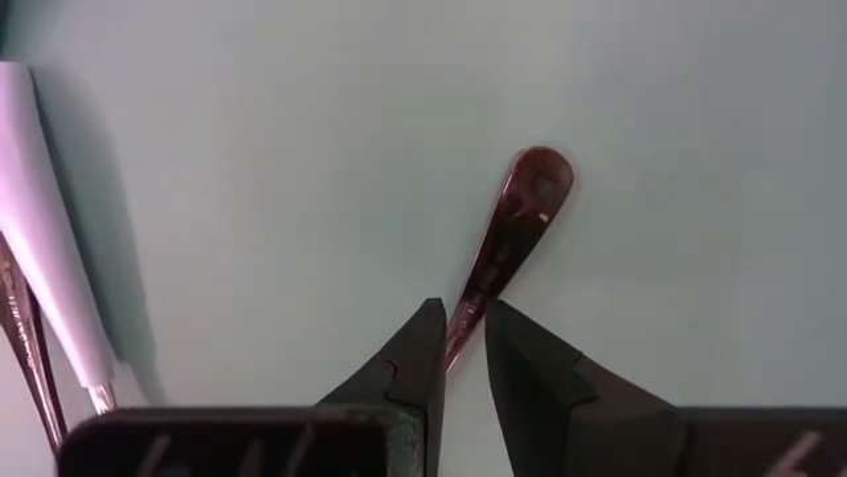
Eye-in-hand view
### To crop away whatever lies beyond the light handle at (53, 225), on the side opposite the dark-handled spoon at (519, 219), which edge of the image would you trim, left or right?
left

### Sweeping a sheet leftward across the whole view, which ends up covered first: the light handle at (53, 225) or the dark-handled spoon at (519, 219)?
the dark-handled spoon

